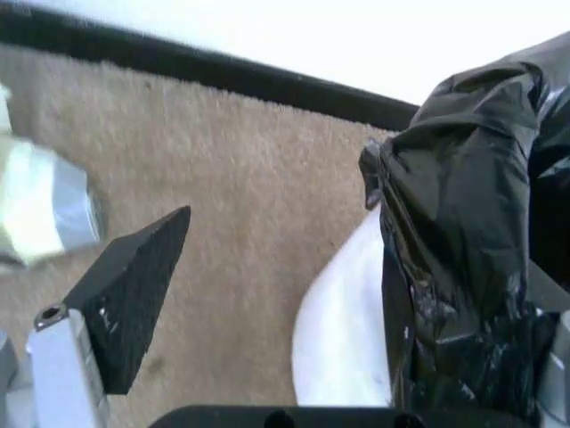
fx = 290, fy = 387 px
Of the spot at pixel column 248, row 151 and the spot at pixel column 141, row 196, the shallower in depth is the spot at pixel column 141, row 196.
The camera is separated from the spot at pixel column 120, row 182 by 0.372 m.
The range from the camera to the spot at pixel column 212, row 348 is 0.345 m.
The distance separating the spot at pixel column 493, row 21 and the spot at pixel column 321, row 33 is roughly 0.238 m.
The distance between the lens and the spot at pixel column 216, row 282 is 0.371 m.
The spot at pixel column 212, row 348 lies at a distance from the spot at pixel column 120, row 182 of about 0.199 m.
